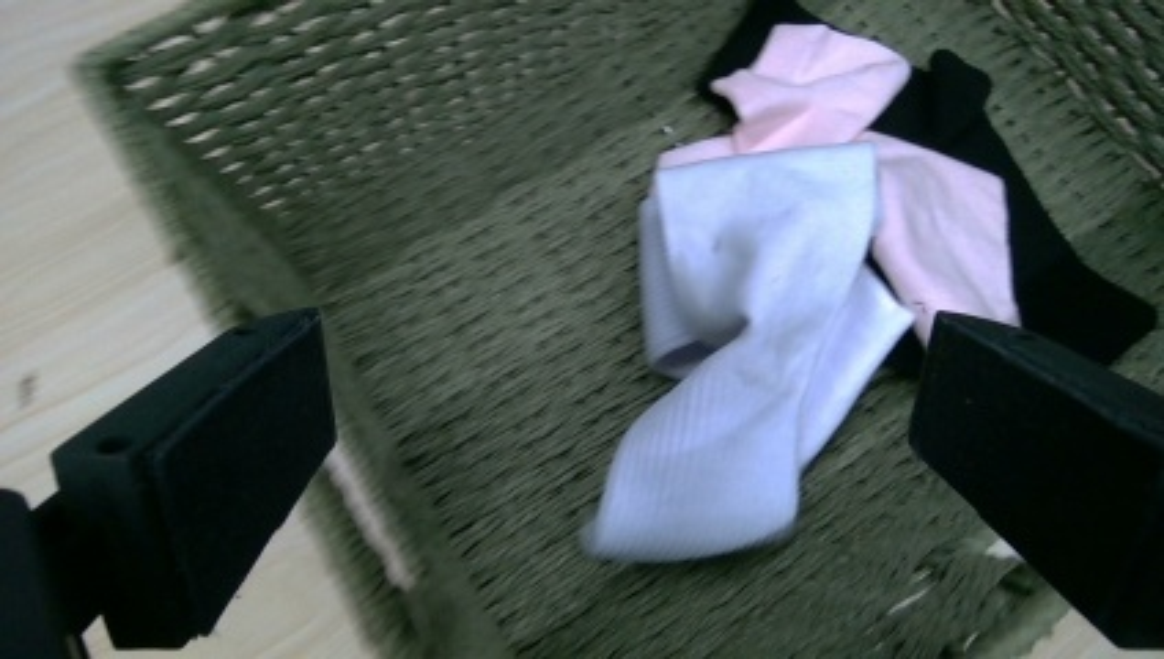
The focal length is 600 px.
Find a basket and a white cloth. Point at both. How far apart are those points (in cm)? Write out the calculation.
Basket: at (391, 152), depth ≈ 27.1 cm
White cloth: at (761, 289), depth ≈ 19.6 cm
Difference across the image ≈ 16.1 cm
Depth difference = 27.1 − 19.6 = 7.5 cm
Distance = √(difference across the image² + depth difference²) = √(16.1² + 7.5²) = 17.8 cm
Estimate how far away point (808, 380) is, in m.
0.214
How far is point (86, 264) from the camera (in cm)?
27.5
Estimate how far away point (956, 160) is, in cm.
27.7
